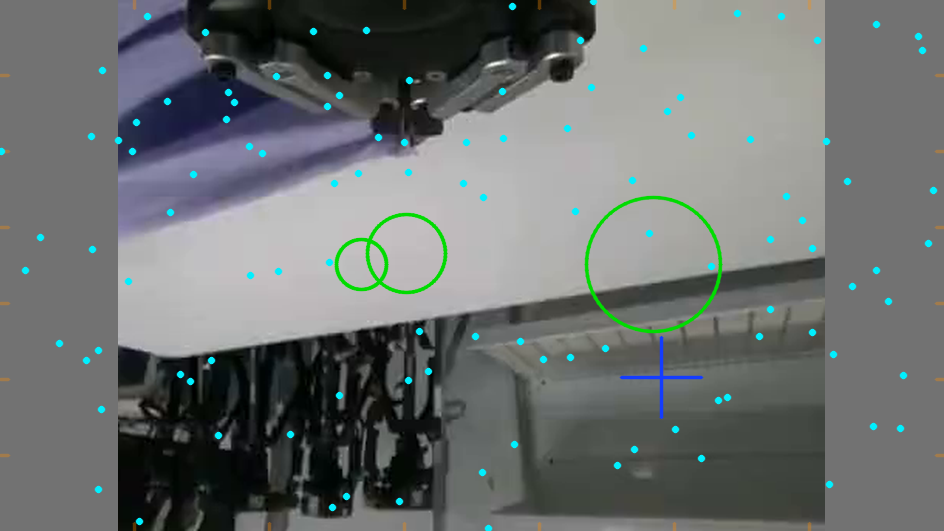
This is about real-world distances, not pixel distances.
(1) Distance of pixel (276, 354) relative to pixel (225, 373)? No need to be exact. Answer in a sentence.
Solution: In the real scene, pixel (225, 373) and pixel (276, 354) are separated by 18 cm, point to point.
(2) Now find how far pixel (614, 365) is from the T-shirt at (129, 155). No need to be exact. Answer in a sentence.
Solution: The distance separating the T-shirt at (129, 155) and pixel (614, 365) is roughly 114 cm.
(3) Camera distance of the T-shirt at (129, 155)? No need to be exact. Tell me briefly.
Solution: The depth of the T-shirt at (129, 155) is 33 cm.
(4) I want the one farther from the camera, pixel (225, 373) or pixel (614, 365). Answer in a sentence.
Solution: Between pixel (614, 365) and pixel (225, 373), the one that lies farther from the camera is pixel (225, 373).
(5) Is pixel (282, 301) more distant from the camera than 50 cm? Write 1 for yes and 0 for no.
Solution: 1
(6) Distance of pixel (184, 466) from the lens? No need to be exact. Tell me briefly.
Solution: The depth of pixel (184, 466) is 147 cm.
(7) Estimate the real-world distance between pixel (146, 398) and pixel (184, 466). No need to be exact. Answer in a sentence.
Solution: In the real scene, pixel (146, 398) and pixel (184, 466) are separated by 23 cm, point to point.
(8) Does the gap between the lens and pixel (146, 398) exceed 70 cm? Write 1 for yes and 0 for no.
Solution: 1
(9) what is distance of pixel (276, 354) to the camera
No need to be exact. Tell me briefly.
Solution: The z-distance from the camera to pixel (276, 354) is 162 cm.
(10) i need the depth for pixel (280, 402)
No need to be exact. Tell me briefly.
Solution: Pixel (280, 402) appears at a camera distance of 168 cm.
